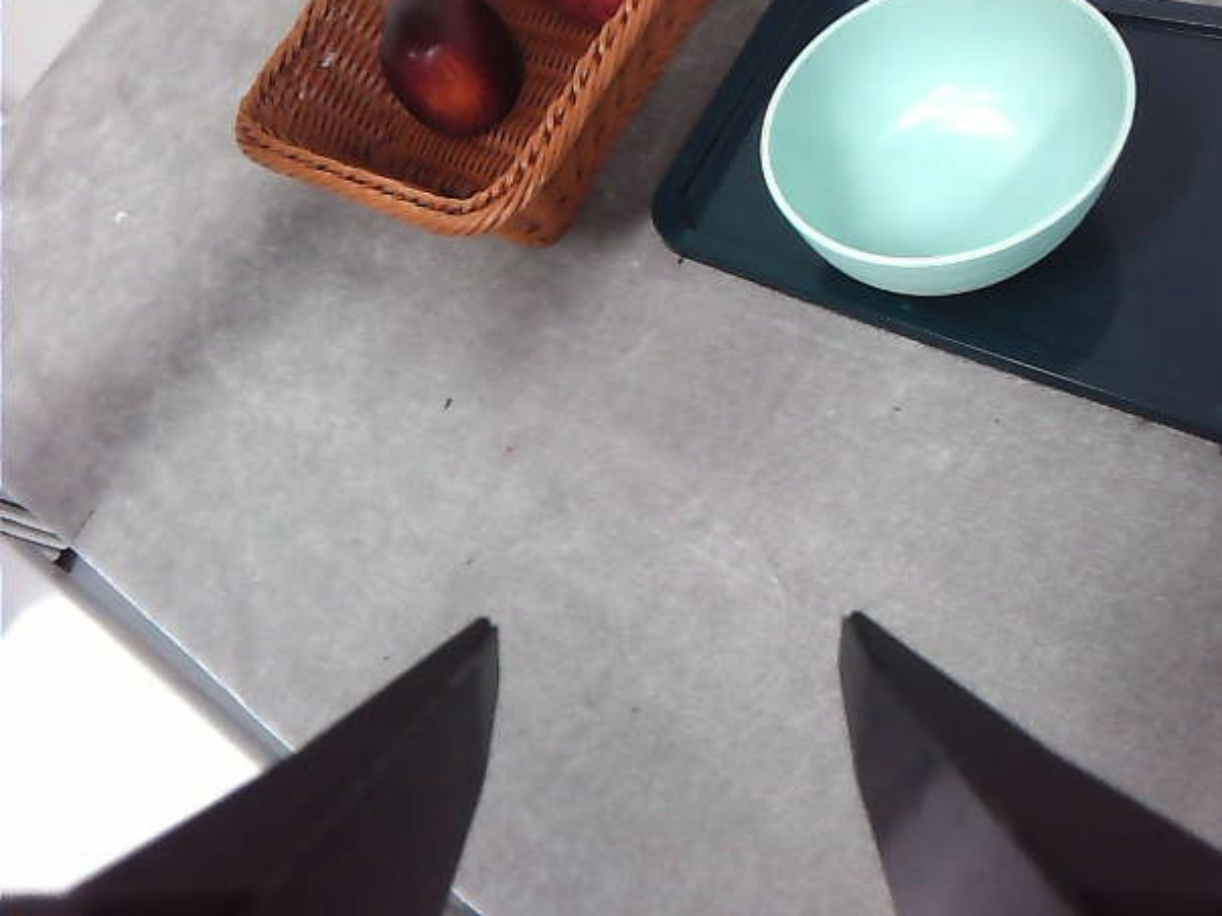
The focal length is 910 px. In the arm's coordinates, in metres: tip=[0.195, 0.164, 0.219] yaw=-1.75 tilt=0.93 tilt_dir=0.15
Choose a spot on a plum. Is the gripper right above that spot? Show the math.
Plum: pixel (450, 55)
Going straight down, the gripper lands at: (918, 800)
Offset right in the image ≈ -0.154 m
Offset up in the image ≈ 0.307 m
Image right, in the arm's axes = (cos(yaw), sin(yaw)) = (cos(-1.75), sin(-1.75)) = (-0.178, -0.984)
Image up, in the arm's axes = (-sin(yaw), cos(yaw)) = (0.984, -0.178)
Move = offset right × image right + offset up × image up = -0.154 × (-0.178, -0.984) + 0.307 × (0.984, -0.178) = (0.329, 0.097) m
New position = tip + move = (0.195, 0.164) + (0.329, 0.097) = (0.524, 0.261) m
Length of the move = √(0.329² + 0.097²) = 0.343 m
Lined up (within 0.02 m)? 0.343 ≥ 0.02, so no
